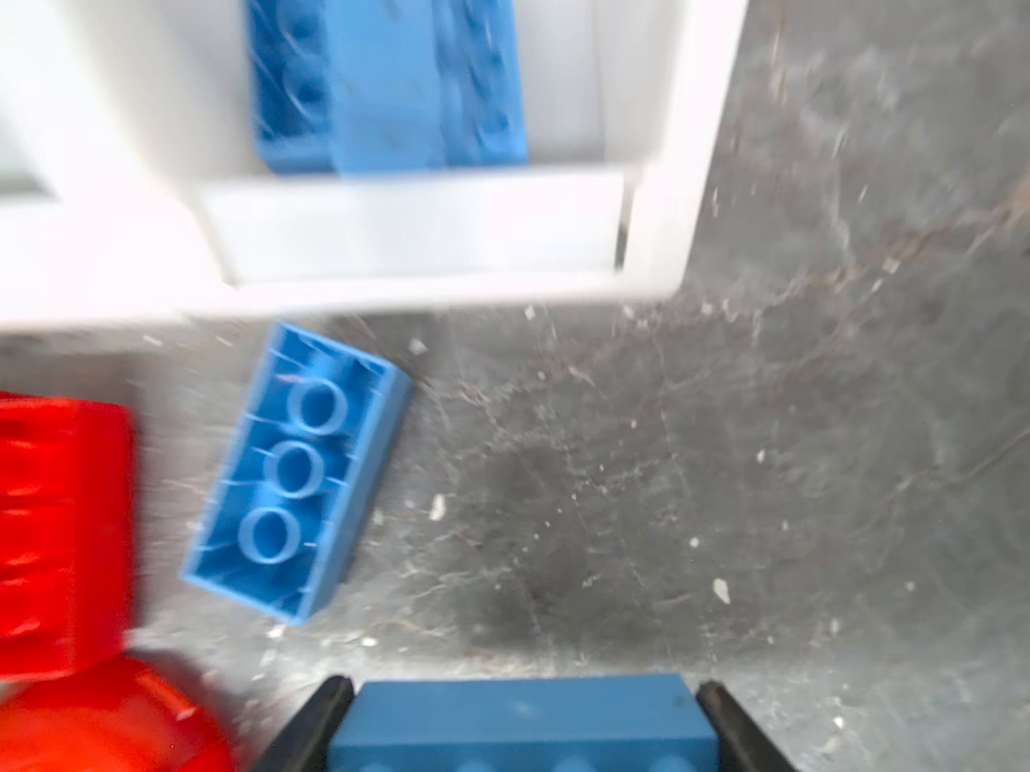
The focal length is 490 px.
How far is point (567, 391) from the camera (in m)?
0.145
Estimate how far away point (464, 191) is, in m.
0.103
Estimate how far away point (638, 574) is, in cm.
14.2
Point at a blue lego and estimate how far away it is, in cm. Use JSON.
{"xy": [285, 517], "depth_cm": 12.6}
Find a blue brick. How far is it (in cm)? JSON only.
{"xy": [387, 68], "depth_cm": 10.0}
